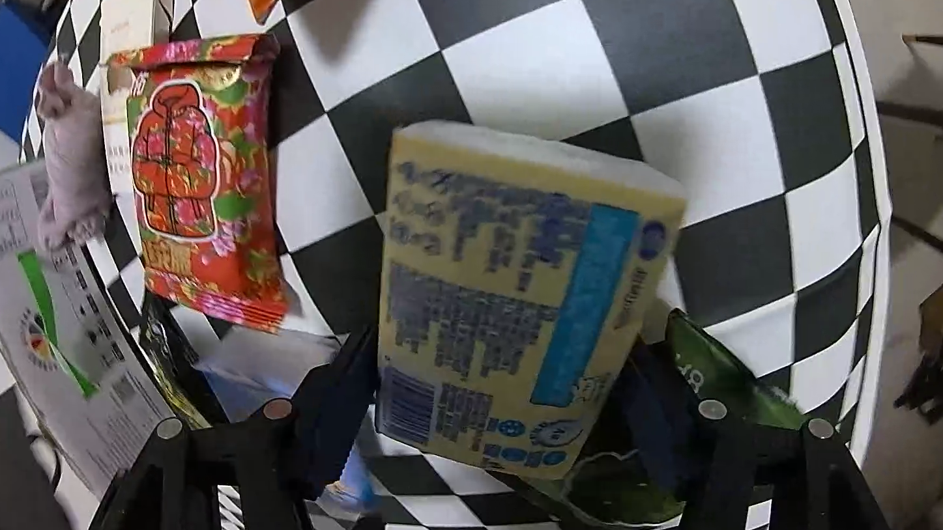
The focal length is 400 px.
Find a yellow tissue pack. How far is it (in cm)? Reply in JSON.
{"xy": [527, 251], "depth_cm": 7.5}
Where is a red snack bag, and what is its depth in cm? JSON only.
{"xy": [197, 104], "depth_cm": 10.1}
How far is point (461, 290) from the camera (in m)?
0.080
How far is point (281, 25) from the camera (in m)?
0.107
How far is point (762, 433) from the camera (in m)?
0.062
